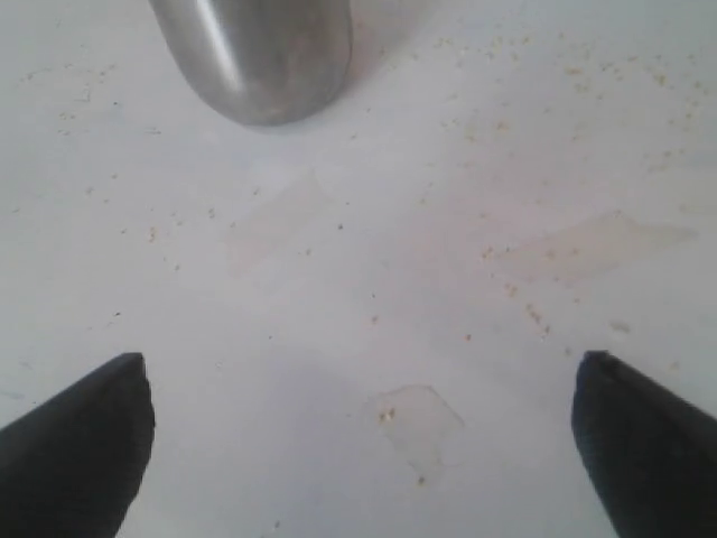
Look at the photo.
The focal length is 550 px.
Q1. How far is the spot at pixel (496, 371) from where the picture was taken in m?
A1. About 0.181 m

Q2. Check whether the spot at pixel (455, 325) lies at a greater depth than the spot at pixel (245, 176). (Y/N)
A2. N

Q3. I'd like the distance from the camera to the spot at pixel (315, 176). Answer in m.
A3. About 0.240 m

